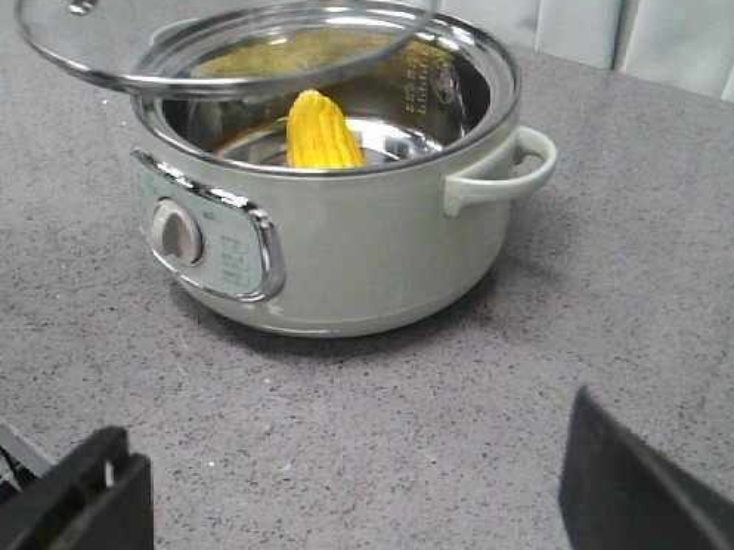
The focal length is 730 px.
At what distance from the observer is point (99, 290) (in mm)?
497

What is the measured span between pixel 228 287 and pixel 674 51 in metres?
0.53

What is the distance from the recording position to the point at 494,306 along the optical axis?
48.8 cm

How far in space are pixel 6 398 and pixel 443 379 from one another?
259 mm

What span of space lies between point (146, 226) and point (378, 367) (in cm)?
16.6

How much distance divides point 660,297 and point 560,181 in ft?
0.48

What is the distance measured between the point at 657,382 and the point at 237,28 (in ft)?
1.11

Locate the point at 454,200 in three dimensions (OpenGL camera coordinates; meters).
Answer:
(0.046, 0.040, -0.390)

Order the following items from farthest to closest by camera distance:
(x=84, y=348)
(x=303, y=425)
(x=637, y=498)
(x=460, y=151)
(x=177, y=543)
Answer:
(x=84, y=348), (x=303, y=425), (x=460, y=151), (x=177, y=543), (x=637, y=498)

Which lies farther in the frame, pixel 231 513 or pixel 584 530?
pixel 231 513

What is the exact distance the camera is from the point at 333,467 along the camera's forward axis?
1.280ft

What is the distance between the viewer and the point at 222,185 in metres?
0.38

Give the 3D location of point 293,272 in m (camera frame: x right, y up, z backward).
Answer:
(-0.041, 0.001, -0.398)

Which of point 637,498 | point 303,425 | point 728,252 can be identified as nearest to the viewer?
point 637,498

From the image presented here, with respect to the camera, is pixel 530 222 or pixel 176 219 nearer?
pixel 176 219

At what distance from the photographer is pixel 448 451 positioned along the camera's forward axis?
1.311 feet

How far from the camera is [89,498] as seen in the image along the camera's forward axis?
0.09 meters

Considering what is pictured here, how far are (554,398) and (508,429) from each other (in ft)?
0.12

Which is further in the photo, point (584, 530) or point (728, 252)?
point (728, 252)

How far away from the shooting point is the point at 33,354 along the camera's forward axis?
45.0 centimetres

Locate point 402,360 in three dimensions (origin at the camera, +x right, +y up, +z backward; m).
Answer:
(0.022, -0.053, -0.451)

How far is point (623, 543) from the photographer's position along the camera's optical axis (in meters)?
0.10

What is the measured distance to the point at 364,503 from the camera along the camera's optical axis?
1.227ft
